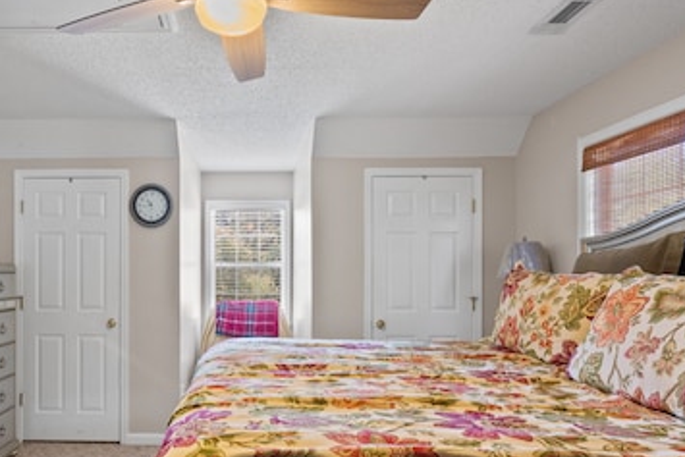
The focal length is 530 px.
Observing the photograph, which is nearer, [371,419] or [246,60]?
[371,419]

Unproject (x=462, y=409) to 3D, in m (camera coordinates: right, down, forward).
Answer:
(0.31, 0.49, 1.49)

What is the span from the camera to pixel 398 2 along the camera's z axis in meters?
1.72

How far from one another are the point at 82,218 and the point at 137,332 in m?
0.95

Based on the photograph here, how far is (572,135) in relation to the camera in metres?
3.61

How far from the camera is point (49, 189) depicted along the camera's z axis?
3.68 meters

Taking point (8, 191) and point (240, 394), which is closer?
point (240, 394)

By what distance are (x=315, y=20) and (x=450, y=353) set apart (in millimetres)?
1561

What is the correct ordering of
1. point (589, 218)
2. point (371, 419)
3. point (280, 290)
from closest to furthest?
point (371, 419) → point (589, 218) → point (280, 290)

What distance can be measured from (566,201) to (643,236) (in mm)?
829

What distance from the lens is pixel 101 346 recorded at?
3653 mm

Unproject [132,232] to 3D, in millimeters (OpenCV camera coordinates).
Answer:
(-1568, 30, 3746)

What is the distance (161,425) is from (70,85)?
7.88 feet

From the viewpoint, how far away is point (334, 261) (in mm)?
4045

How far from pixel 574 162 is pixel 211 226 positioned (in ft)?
10.5

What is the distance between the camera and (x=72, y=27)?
5.66 feet

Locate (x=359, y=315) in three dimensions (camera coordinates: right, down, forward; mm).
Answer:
(101, 661, 4039)

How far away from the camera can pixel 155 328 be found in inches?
147

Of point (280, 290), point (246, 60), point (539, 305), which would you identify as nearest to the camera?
point (246, 60)

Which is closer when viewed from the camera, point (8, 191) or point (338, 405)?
point (338, 405)

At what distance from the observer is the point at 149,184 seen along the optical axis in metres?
3.79

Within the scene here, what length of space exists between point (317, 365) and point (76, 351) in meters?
2.46

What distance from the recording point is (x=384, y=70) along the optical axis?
2.98m
